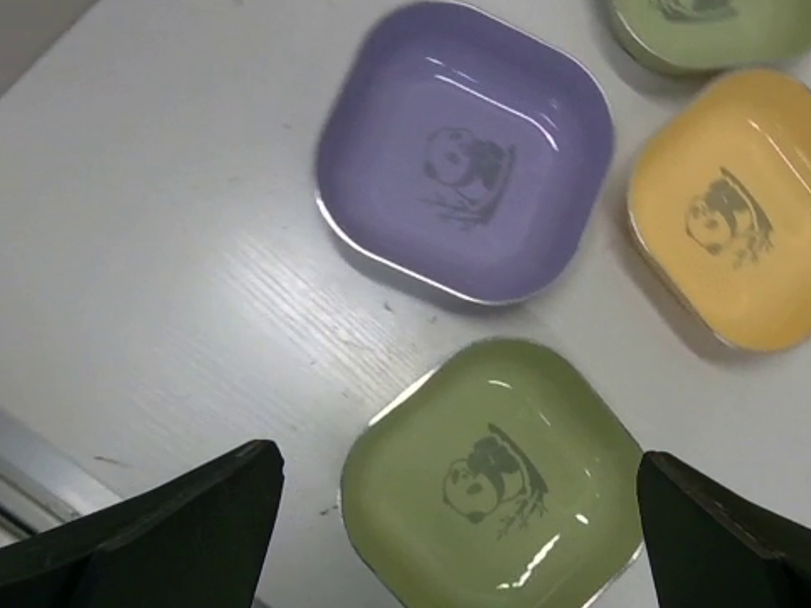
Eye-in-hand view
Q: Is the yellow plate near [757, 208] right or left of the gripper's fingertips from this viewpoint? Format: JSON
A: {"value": "right"}
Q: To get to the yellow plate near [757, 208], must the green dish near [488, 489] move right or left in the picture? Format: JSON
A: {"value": "right"}
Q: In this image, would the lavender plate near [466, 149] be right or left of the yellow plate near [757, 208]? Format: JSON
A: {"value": "left"}
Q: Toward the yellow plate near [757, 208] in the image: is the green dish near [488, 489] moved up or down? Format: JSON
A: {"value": "up"}
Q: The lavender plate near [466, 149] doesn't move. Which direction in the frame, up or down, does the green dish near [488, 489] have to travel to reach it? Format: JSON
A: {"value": "up"}
